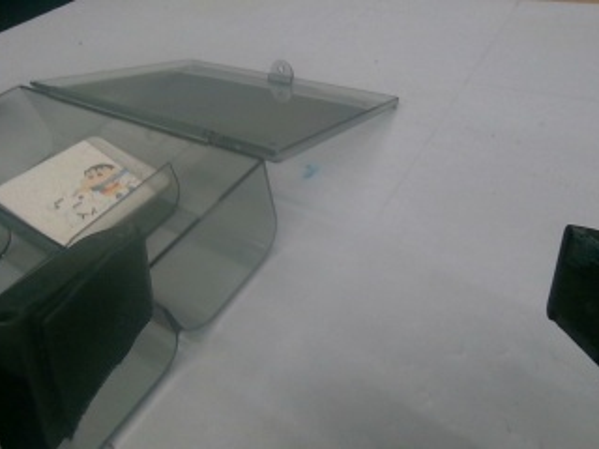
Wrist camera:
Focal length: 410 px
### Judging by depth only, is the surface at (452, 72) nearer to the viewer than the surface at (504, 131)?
nope

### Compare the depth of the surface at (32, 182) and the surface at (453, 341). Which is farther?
the surface at (32, 182)

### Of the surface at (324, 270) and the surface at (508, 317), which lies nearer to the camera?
the surface at (508, 317)

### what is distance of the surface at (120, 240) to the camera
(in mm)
77 mm

